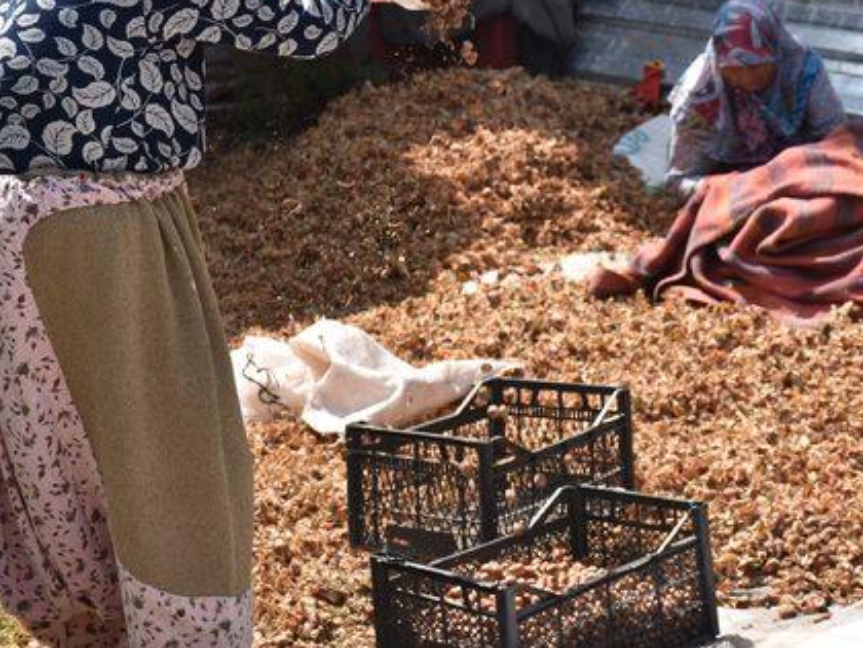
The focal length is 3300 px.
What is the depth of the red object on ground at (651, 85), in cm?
1489.2
